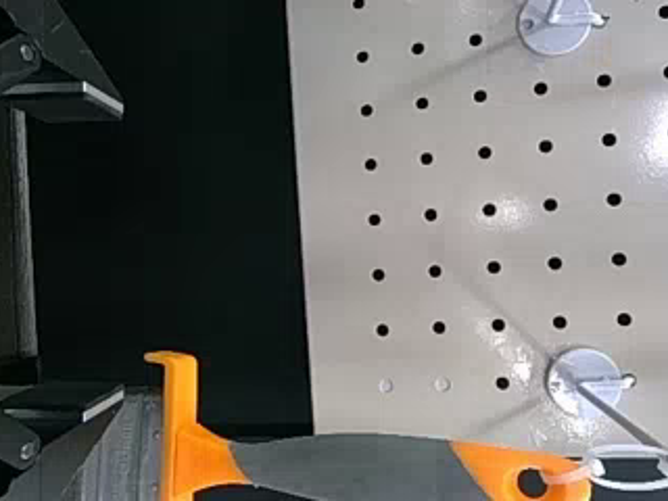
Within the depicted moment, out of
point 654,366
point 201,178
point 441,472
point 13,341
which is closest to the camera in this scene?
point 441,472

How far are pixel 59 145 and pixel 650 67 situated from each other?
13.74 inches

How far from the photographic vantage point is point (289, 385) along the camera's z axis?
0.28 meters

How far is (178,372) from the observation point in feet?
0.55

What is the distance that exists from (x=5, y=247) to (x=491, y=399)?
0.36m

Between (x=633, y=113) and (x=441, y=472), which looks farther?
(x=633, y=113)

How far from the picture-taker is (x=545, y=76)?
228 mm

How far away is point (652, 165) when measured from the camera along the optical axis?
22.2 centimetres

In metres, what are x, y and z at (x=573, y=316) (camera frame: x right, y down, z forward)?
(0.119, 0.033, 0.227)

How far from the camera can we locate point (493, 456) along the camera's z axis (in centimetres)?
14.5

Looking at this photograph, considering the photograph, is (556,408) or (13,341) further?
(13,341)

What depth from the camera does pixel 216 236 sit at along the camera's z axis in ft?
0.92

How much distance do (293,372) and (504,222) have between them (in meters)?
0.15

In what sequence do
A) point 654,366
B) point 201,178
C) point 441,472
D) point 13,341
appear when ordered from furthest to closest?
point 13,341, point 201,178, point 654,366, point 441,472

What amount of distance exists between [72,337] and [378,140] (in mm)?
244

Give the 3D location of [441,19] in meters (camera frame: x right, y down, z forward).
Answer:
(0.056, -0.120, 0.235)

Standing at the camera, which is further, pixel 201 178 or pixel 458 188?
pixel 201 178

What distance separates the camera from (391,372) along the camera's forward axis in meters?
0.24

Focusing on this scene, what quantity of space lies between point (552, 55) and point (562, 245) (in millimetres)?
96

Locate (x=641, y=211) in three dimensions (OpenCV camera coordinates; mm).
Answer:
(151, -19, 223)

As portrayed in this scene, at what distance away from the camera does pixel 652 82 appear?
22.1 centimetres

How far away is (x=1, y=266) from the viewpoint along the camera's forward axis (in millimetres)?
338

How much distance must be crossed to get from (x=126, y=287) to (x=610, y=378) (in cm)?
28.4
